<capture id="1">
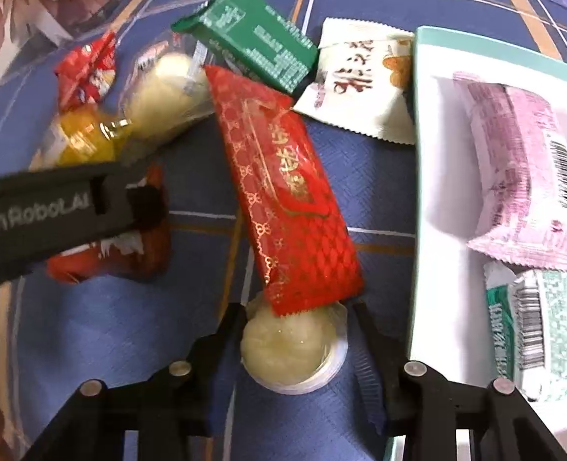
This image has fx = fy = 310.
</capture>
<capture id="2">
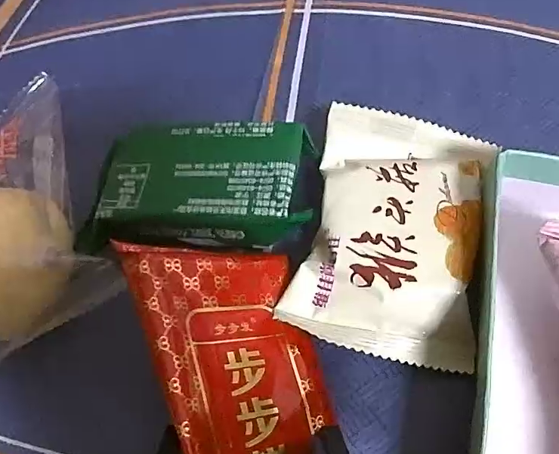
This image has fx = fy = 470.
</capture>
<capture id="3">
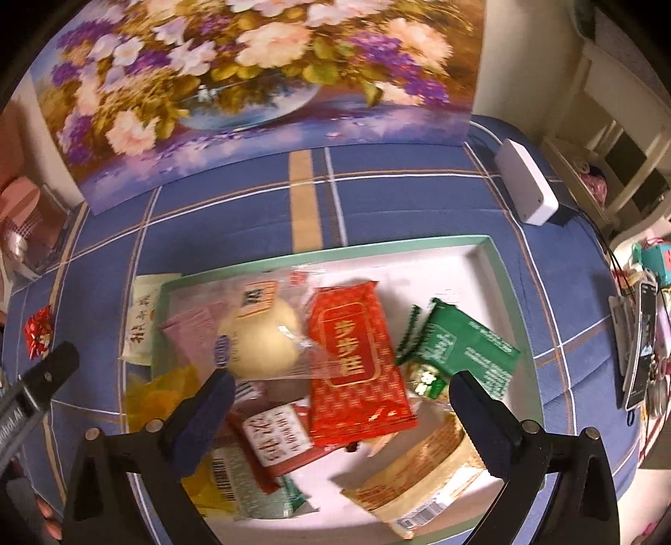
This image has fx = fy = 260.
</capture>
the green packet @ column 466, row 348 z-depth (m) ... 0.140
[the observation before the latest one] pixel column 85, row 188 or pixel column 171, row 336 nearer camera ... pixel column 171, row 336
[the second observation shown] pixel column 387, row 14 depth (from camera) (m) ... 0.219
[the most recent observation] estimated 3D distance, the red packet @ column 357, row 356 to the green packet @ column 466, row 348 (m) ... 0.067
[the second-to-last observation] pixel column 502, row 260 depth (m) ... 0.146
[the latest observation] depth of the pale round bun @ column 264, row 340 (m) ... 0.136
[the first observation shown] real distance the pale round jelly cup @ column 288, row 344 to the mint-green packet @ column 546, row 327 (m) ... 0.103
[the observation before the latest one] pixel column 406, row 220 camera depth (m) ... 0.143
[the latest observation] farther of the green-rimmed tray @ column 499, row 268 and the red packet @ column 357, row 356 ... green-rimmed tray
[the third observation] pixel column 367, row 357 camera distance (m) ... 0.155
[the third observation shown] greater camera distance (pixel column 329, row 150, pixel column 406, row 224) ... pixel column 329, row 150
